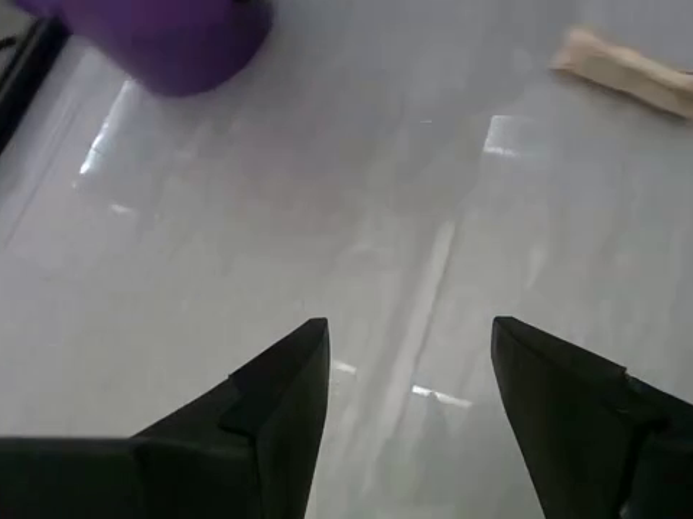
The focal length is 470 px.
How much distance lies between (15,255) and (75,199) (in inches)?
2.01

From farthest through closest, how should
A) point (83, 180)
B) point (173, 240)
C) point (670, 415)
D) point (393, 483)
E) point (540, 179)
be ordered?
point (83, 180), point (173, 240), point (540, 179), point (393, 483), point (670, 415)

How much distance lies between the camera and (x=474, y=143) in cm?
24.0

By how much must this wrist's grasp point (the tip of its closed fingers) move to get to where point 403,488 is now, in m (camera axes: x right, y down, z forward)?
(0.009, 0.076, 0.086)

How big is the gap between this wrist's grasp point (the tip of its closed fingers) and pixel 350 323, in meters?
0.118

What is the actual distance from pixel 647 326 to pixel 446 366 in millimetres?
85

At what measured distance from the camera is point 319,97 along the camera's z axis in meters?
0.278

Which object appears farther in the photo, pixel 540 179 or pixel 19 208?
pixel 19 208

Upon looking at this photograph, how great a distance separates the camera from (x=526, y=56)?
0.820 ft

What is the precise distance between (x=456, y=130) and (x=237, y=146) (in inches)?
5.05

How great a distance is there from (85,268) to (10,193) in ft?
0.312

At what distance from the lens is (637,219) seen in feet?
0.673

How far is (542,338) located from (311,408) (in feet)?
0.155

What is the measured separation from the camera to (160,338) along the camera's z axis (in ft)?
0.823

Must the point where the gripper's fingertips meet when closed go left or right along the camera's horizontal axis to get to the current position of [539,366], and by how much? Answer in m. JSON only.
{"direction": "right", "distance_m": 0.019}

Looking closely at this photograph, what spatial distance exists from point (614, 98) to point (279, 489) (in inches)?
9.57

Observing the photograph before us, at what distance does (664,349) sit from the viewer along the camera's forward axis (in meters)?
0.185

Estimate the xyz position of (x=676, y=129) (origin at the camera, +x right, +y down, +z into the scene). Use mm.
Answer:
(157, -62, 214)

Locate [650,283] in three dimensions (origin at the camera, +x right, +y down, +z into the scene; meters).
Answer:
(0.131, 0.010, 0.195)

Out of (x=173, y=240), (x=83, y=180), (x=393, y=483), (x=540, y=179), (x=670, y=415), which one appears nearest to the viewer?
(x=670, y=415)

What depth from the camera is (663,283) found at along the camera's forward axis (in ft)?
0.634

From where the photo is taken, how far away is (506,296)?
0.688 ft

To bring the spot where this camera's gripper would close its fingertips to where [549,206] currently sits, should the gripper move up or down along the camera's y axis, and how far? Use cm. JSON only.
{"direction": "up", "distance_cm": 4.5}

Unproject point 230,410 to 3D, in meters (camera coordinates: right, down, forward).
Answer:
(-0.016, 0.020, 0.063)

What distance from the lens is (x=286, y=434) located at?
7.1 centimetres

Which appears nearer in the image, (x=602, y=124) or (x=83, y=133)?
(x=602, y=124)

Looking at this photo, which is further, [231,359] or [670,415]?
[231,359]
